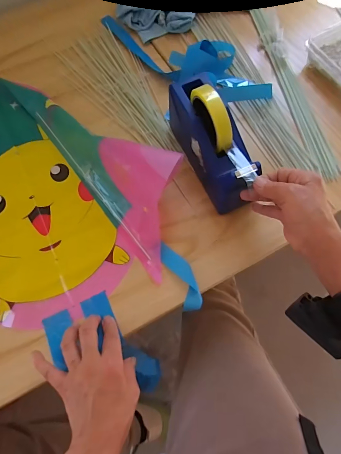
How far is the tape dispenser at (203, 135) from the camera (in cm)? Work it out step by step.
Opposite edges: (181, 82), (243, 205)
Actual span: about 21.1 cm
Span in the image = sqrt((243 - 181)^2 + (205 - 82)^2) = 138 px
Focal length: about 310 px
Distance from the camera = focal length * actual span / span in the image = 310 * 21.1 / 138 = 47.4 cm
